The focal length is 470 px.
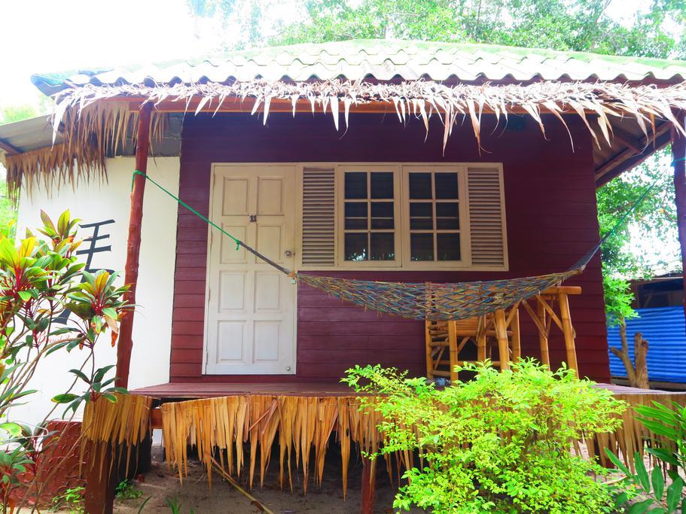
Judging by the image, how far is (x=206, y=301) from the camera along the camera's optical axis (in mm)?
3640

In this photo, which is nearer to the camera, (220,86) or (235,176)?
(220,86)

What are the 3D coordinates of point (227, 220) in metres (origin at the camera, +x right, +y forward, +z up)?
(-0.92, 3.76, 0.29)

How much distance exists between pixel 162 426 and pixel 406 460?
1.20m

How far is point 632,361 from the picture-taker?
7.63 meters

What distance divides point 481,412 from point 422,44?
151 inches

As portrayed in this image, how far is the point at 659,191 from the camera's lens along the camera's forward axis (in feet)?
25.2

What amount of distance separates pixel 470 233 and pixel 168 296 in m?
2.42

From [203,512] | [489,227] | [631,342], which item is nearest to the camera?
[203,512]

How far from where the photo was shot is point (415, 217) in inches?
148

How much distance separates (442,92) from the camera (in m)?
2.50

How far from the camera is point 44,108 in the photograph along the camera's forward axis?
46.5 feet

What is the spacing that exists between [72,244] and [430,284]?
1718mm

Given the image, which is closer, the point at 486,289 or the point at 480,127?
the point at 486,289

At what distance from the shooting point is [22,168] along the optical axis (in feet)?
12.9

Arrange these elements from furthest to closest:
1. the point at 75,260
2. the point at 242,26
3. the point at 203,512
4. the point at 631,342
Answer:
the point at 242,26 → the point at 631,342 → the point at 203,512 → the point at 75,260

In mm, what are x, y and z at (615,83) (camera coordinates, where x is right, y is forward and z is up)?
(1443, 2534, 918)

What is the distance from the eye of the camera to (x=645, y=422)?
2.13m

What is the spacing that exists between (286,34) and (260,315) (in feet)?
30.8

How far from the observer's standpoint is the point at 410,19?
951 centimetres

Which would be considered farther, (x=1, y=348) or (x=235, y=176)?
(x=235, y=176)

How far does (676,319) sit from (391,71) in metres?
6.54

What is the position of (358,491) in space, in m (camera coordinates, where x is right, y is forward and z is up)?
(0.09, 2.83, -1.40)
